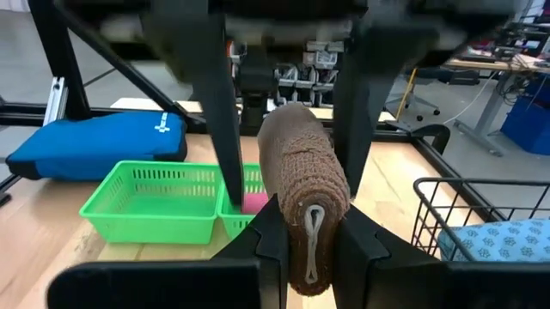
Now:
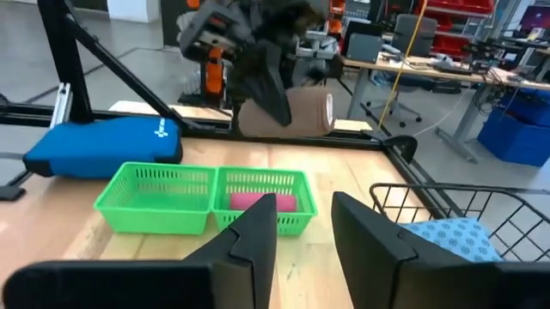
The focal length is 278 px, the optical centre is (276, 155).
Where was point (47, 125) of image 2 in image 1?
[41, 124]
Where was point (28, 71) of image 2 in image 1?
[42, 78]
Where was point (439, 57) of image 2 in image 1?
hidden
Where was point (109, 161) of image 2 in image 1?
[104, 161]
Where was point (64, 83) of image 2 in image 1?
[58, 78]
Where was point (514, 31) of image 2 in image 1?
[535, 17]
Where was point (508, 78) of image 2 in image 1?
[535, 64]
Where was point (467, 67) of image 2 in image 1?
[490, 54]
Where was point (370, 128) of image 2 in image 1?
[394, 118]
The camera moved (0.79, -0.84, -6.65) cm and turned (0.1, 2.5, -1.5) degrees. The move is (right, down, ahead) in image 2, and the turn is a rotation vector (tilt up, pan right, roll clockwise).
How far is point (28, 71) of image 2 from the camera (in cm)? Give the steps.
In image 1: (42, 78)
Lens distortion: small
Without the rotation = (42, 78) rotated by (-0.1, -2.5, 1.5) degrees = (23, 69)
Parallax in x = 23 - 28 = -5 px, too small to triangulate
Estimated depth ≈ 289.0 cm
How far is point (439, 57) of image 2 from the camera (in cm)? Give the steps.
In image 1: hidden, so can't triangulate
Estimated depth ≈ 253.3 cm
